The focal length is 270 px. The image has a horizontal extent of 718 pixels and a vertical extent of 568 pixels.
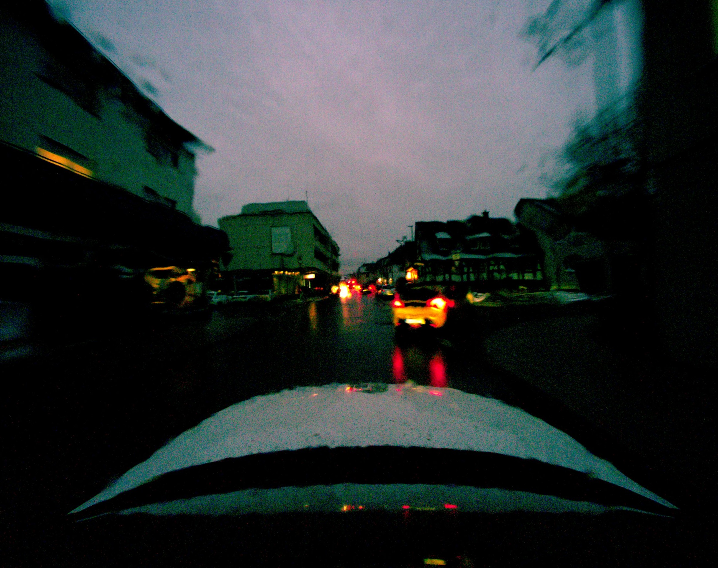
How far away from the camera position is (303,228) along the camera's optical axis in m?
36.4

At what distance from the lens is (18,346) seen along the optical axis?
3.68m

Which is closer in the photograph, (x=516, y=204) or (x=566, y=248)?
(x=516, y=204)

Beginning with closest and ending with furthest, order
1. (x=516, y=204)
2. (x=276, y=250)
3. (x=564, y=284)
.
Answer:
(x=516, y=204)
(x=564, y=284)
(x=276, y=250)

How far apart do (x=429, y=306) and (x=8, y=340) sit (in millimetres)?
7646

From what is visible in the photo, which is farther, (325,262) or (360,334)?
(325,262)

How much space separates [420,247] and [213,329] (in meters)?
24.0

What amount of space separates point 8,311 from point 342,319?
901 cm

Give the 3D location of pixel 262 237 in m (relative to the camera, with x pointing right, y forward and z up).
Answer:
(-13.80, 36.48, 5.98)

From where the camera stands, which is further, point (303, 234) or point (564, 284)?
point (303, 234)

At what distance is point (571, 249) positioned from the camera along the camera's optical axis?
25.5 m

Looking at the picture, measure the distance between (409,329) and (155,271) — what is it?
33.0ft

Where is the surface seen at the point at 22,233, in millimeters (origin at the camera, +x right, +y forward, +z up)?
(-8056, 6327, 1147)

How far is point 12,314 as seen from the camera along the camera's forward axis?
3722 millimetres

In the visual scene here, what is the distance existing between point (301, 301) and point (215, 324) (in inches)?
597

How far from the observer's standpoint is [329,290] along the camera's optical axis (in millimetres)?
45688

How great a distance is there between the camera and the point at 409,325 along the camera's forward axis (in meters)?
7.68

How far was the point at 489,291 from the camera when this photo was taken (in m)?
26.0

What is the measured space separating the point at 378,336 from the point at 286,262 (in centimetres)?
3084

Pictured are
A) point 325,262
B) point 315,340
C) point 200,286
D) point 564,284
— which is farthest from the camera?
point 325,262

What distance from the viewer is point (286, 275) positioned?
36.4 meters

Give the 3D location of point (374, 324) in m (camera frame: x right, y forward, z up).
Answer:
(0.40, 10.14, -1.56)

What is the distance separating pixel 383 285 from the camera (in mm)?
27070
